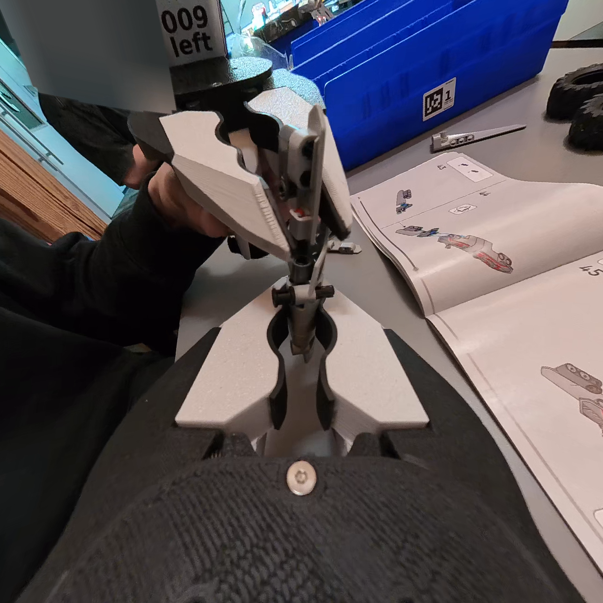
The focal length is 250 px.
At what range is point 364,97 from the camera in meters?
0.285

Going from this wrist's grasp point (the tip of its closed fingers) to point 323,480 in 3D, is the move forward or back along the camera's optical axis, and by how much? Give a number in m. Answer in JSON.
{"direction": "back", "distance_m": 0.103}

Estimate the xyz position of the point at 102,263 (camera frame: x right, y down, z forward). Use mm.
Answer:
(-201, -38, 255)

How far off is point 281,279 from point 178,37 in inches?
5.89

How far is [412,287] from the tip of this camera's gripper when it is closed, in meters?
0.082

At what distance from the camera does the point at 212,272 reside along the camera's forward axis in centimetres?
31.6

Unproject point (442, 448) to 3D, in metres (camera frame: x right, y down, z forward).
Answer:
(0.033, 0.034, 0.058)

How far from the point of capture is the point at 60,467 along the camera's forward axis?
18.2cm

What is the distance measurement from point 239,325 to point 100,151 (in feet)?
4.026

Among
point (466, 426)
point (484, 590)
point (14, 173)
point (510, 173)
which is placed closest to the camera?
point (484, 590)

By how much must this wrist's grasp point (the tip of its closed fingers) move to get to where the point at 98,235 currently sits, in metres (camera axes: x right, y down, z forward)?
(-0.535, -0.159, 0.515)

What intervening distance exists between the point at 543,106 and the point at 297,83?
31.4 centimetres

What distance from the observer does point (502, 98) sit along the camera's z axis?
31.6 cm

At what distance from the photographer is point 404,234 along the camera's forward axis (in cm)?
22.0

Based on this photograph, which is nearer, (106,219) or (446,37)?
(446,37)

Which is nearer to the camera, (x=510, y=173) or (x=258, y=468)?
(x=258, y=468)

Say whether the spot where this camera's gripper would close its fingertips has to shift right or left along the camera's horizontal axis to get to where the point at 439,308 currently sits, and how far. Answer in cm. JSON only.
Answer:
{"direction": "right", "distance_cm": 9.4}

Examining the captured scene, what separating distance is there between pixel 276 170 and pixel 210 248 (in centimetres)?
14.9

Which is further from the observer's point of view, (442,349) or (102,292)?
(102,292)

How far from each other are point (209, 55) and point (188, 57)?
0.012 m

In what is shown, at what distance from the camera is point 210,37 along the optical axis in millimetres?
146

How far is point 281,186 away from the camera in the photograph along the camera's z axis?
0.093 meters

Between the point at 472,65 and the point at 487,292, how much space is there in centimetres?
30.0

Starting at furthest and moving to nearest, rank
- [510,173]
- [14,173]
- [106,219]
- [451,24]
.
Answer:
[106,219] > [14,173] > [451,24] > [510,173]

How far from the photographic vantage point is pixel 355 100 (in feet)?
0.934

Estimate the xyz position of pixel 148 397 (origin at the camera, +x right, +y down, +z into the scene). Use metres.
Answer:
(-0.042, 0.026, 0.069)

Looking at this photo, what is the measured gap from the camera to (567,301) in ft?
0.481
